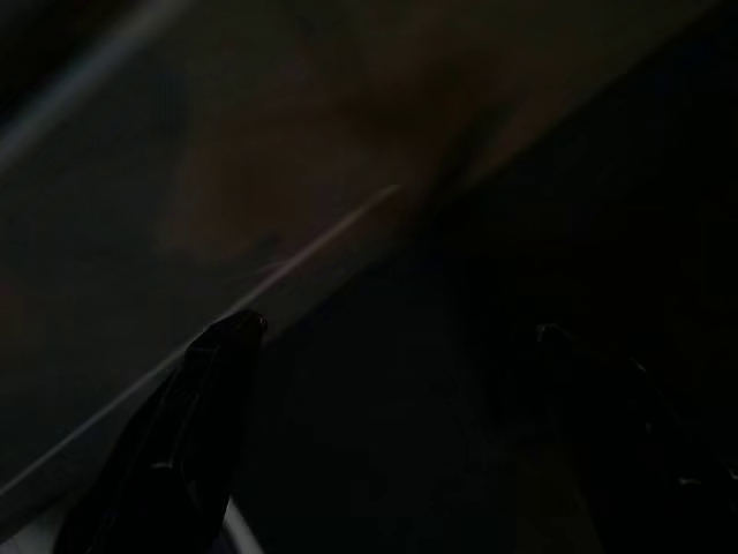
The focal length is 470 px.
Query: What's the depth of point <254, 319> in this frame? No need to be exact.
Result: 4 in
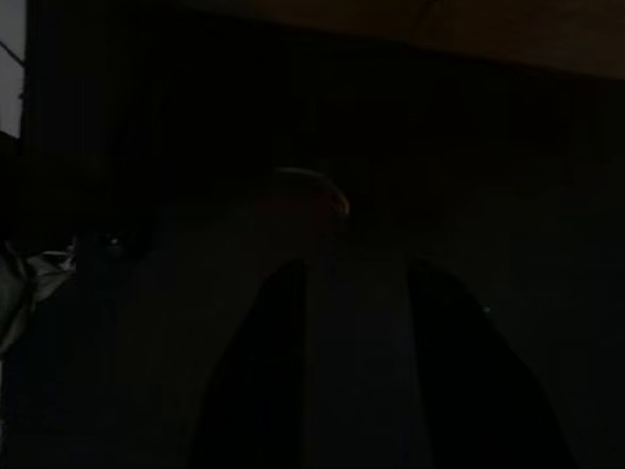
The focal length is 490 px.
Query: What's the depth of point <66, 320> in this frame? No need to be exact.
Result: 27 in
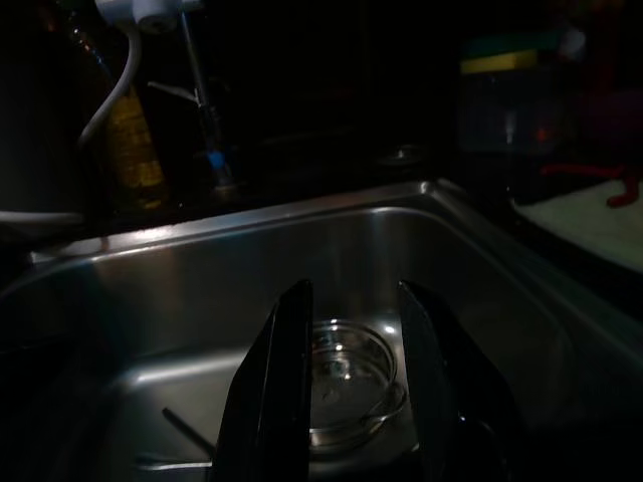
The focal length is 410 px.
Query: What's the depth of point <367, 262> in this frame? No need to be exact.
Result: 19 in
